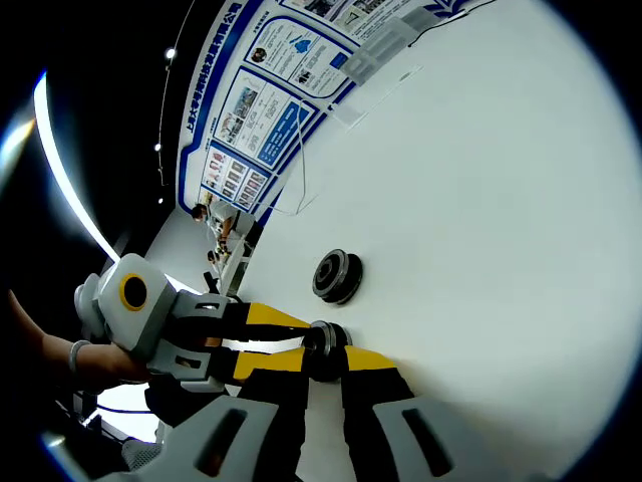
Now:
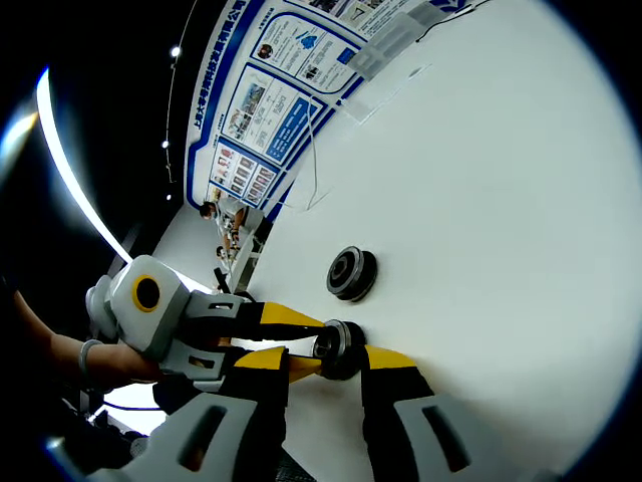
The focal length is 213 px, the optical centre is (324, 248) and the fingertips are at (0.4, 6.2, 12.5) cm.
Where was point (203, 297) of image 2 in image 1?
[190, 297]
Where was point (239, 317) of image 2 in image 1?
[225, 318]
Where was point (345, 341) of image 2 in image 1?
[330, 343]
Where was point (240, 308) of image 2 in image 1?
[226, 309]
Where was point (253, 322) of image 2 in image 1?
[239, 323]
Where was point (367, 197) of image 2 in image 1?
[354, 200]
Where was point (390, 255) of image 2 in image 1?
[376, 257]
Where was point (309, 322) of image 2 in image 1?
[295, 323]
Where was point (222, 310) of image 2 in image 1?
[208, 310]
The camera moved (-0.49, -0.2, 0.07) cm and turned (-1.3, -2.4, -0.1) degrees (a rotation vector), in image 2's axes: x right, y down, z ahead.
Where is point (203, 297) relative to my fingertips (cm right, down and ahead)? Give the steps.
Same point in image 1: (190, 297)
Lens distortion: too large to triangulate
Depth ≈ 16.1 cm
Right of the camera ≈ -10.7 cm
Down from the camera ≈ 4.3 cm
Offset = (right, down, depth) - fingertips = (-10.7, 4.3, 16.1) - (0.4, 6.2, 12.5) = (-11.1, -1.9, 3.6) cm
If I closed now, would that point be between the fingertips? no
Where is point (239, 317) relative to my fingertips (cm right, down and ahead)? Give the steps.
Same point in image 1: (225, 318)
Lens distortion: too large to triangulate
Depth ≈ 14.5 cm
Right of the camera ≈ -6.5 cm
Down from the camera ≈ 5.2 cm
Offset = (right, down, depth) - fingertips = (-6.5, 5.2, 14.5) - (0.4, 6.2, 12.5) = (-6.9, -1.0, 2.0) cm
If I closed now, would that point be between the fingertips? no
